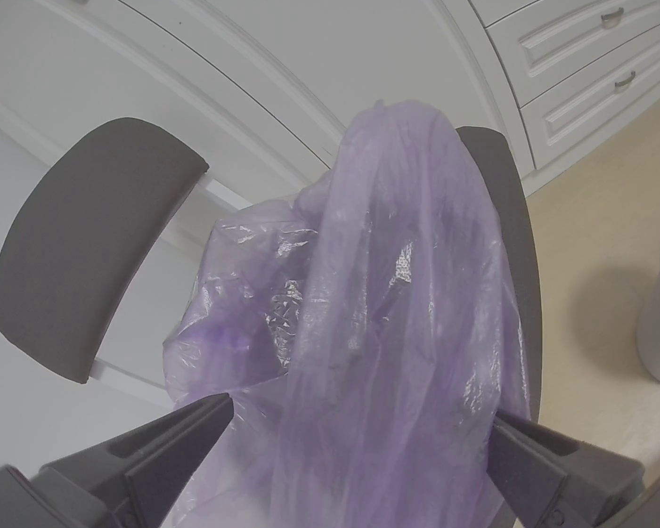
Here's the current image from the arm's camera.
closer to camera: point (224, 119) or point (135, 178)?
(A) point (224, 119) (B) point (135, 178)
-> (B) point (135, 178)
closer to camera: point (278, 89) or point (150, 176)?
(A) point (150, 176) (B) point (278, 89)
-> (A) point (150, 176)
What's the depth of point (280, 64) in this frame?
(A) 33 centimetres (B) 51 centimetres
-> (A) 33 centimetres
